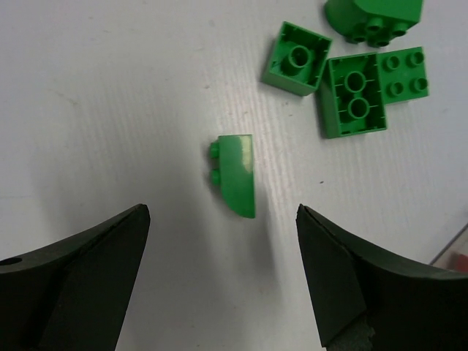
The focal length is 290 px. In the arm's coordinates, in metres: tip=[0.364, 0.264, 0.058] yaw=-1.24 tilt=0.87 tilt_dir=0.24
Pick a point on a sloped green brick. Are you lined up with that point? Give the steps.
Sloped green brick: pixel (238, 175)
Spot straight below the gripper: (217, 203)
Offset right in the picture: about 0.009 m
Offset up in the picture: about 0.018 m
Picture right, in the arm's axes = (cos(yaw), sin(yaw)) = (cos(-1.24), sin(-1.24)) = (0.325, -0.946)
Picture up, in the arm's axes = (-sin(yaw), cos(yaw)) = (0.946, 0.325)
Move = offset right * picture right + offset up * picture up = 0.009 * (0.325, -0.946) + 0.018 * (0.946, 0.325) = (0.020, -0.003) m
Target = tip + move = (0.364, 0.264) + (0.020, -0.003) = (0.384, 0.261) m
Length of the move = sqrt(0.020^2 + (-0.003)^2) = 0.02022 m
Lined up (within 0.02 m)? 0.02022 >= 0.02, so no
